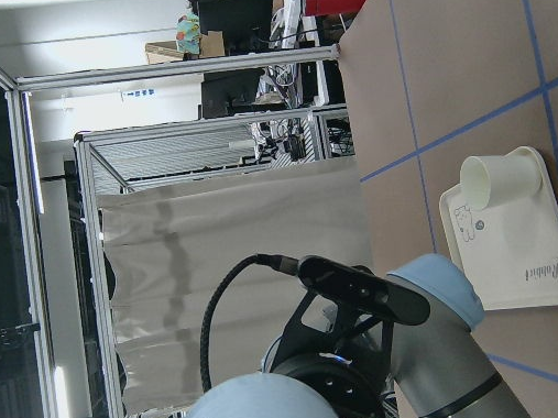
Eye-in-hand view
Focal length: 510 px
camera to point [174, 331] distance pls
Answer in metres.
About 1.938 m.
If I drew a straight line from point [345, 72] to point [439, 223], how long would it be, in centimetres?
About 62.2 cm.
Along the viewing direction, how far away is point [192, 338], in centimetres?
About 194.7 cm.
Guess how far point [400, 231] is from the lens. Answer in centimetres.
About 122.8 cm.
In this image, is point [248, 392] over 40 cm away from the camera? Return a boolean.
False
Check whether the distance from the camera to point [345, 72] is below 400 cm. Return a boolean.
True
